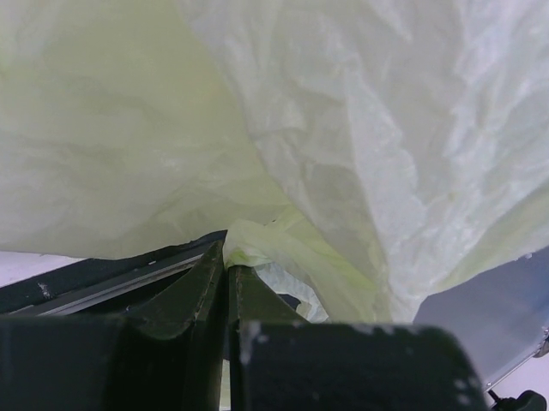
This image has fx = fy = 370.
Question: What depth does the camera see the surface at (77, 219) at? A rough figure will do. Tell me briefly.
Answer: Looks like 17 centimeters.

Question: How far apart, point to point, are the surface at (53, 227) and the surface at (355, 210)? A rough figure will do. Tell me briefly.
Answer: Best guess: 14 centimeters.

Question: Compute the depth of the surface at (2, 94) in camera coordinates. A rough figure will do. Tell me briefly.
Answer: The camera is 14 centimeters from the surface at (2, 94).

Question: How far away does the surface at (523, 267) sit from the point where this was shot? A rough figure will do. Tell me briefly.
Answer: Somewhere near 53 centimeters.

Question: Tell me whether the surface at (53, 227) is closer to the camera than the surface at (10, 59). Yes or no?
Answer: No

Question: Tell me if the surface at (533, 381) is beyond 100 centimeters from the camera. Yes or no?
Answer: Yes

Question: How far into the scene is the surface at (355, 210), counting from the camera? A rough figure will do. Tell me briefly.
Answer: The surface at (355, 210) sits about 17 centimeters away.

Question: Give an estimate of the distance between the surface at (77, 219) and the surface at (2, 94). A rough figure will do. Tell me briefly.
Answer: The distance is about 6 centimeters.

